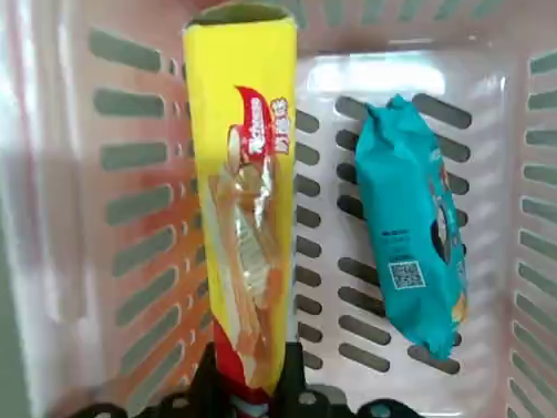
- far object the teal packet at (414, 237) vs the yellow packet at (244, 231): teal packet
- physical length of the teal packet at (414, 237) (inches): 4.9
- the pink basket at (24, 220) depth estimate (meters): 0.104
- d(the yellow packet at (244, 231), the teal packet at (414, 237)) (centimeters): 10.4
